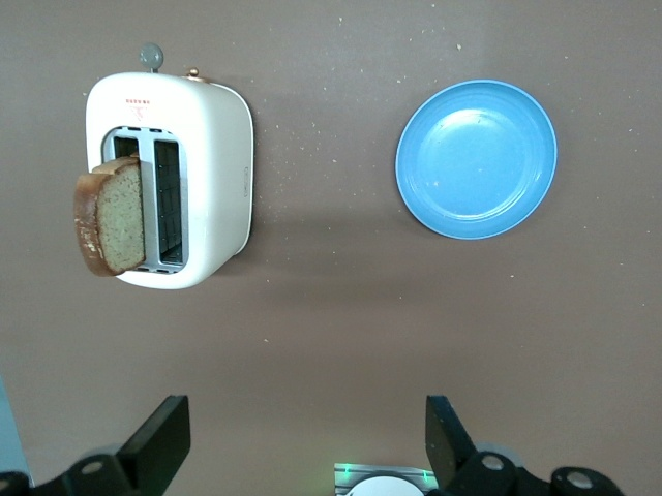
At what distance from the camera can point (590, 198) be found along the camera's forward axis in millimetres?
529

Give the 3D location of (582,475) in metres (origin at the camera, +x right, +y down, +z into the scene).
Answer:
(0.059, 0.053, 0.094)

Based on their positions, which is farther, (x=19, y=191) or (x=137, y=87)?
(x=19, y=191)

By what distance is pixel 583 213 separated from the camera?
535mm

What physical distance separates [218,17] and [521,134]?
16.02 inches

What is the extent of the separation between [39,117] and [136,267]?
315mm

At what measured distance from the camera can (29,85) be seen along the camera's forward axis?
1.759 feet

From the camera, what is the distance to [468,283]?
1.890 ft

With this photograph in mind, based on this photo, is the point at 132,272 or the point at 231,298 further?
the point at 231,298

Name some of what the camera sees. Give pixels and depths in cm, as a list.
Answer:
- toaster (208, 176): 39.9 cm

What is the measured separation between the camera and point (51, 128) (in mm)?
551

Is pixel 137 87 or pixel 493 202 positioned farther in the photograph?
pixel 493 202

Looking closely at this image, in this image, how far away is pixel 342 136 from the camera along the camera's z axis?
1.731ft

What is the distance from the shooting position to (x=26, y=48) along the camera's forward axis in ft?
1.714

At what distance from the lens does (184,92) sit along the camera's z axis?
1.235 ft

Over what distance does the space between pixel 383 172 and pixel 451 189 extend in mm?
93

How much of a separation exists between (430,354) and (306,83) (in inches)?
16.91

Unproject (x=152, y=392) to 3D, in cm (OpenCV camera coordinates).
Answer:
(-30.9, 23.7, 67.5)
